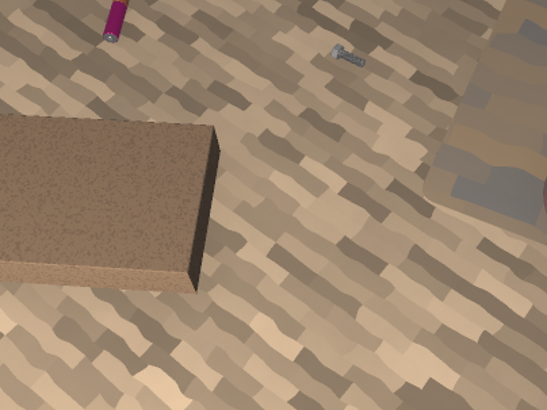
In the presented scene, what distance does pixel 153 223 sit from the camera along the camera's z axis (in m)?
0.593

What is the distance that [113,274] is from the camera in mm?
588

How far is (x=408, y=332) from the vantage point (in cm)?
58.1

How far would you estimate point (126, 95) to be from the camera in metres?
0.701

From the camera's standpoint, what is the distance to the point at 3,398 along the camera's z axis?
1.914 feet

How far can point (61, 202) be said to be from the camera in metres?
0.608

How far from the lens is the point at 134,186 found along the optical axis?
0.609 m

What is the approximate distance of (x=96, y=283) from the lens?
0.609m
